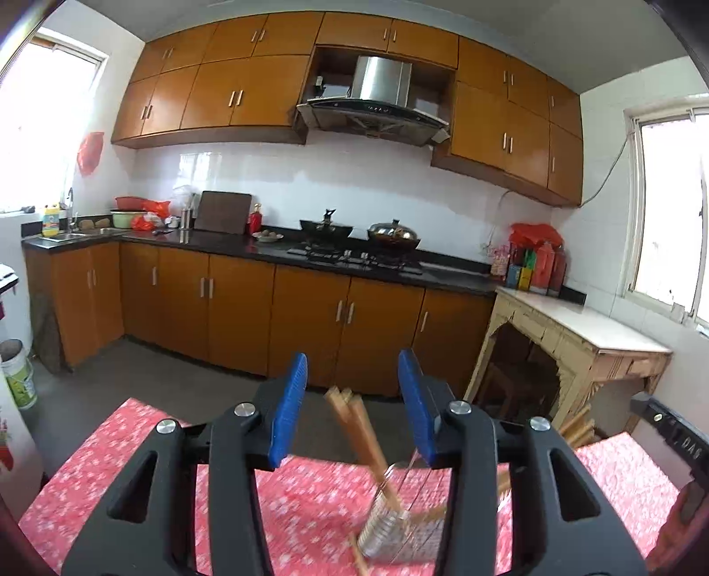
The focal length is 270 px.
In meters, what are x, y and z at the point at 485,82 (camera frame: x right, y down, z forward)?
(0.816, -1.278, 1.189)

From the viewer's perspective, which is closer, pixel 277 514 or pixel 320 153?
pixel 277 514

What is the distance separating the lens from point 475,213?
1744 millimetres

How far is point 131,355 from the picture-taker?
1240mm

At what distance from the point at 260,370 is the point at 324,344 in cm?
41.1

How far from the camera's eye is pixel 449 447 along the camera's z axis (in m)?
0.065

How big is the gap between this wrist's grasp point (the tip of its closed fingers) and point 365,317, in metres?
1.211

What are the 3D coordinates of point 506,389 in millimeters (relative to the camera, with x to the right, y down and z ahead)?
(673, 446, 1012)

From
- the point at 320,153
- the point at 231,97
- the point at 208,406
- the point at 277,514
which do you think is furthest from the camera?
the point at 320,153

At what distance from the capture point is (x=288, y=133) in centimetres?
140.4

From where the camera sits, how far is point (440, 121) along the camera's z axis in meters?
1.213

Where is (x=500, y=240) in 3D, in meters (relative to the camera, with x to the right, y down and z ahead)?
(1.071, -0.350, 1.785)

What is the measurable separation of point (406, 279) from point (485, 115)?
1.121 metres

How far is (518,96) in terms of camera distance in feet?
3.938

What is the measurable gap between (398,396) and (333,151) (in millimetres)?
1595

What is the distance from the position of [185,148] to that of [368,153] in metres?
1.414

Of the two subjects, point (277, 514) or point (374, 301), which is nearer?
point (277, 514)

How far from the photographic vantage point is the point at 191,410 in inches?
40.47

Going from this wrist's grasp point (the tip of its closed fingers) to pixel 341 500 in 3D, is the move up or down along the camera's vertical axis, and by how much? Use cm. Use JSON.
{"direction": "down", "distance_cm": 25.2}

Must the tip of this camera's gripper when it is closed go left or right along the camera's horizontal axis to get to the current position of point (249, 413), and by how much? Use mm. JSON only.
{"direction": "left", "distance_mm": 33}

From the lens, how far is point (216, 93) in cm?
121.0

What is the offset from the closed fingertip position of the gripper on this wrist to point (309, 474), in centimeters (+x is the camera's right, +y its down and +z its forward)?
(-6.4, 23.4, 19.4)

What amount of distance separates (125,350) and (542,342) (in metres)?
2.206

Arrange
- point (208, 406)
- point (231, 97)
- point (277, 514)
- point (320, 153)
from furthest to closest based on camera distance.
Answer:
point (320, 153) → point (231, 97) → point (208, 406) → point (277, 514)

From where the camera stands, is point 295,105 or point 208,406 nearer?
point 208,406

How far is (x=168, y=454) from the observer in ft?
0.176

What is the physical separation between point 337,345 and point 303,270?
0.415 metres
